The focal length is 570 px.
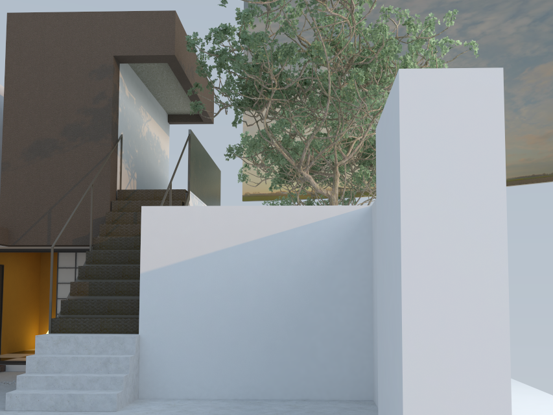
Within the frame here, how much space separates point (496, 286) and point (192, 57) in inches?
359

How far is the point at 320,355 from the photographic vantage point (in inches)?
254

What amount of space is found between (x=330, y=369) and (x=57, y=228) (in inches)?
200

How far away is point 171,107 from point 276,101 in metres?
4.37

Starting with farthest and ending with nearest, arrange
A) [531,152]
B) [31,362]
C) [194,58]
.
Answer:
[531,152]
[194,58]
[31,362]

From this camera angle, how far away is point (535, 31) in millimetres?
18551

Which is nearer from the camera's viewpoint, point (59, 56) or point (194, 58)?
point (59, 56)

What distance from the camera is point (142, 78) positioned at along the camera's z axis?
10845mm

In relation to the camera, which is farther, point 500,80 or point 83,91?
point 83,91

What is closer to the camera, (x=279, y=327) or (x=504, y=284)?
(x=504, y=284)

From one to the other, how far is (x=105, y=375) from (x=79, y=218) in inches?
144

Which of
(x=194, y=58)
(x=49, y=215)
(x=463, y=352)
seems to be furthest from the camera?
(x=194, y=58)

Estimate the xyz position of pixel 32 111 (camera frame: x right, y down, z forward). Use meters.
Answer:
(-3.88, -1.51, 9.40)

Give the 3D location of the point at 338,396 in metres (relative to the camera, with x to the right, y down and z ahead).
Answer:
(0.70, 2.16, 6.37)

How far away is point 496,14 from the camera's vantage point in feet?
63.5

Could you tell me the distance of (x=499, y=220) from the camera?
2602mm

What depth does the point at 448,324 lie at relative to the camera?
100 inches

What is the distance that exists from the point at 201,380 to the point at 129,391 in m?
0.81

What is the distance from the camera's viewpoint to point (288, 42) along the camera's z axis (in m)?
22.1

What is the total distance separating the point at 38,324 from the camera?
40.5 feet

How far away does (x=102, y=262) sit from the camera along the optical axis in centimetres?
798

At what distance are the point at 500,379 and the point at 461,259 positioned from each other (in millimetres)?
563

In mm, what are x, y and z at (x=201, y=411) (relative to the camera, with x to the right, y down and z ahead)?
(-767, 2090, 5748)
